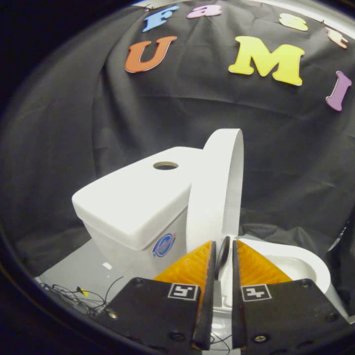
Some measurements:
- is the tank located at x=136, y=202 further away than 100 millimetres from cam
- Yes.
- The open bowl located at x=299, y=263 or the blue badge located at x=164, y=245: which one is nearer the camera?
- The blue badge.
- distance the open bowl located at x=299, y=263 and the blue badge located at x=164, y=245
I need it in millimeters. No need to be exact.
- 529 millimetres.
- I'd like the distance from the camera to the spot at x=297, y=198. I need it in millimeters. No need to be exact.
- 800 millimetres.
- So which is further, the spot at x=200, y=96 or the spot at x=263, y=184?
- The spot at x=263, y=184.
- Let me know the depth of the spot at x=125, y=97. I need it in millimeters. No need to be exact.
- 820 millimetres.
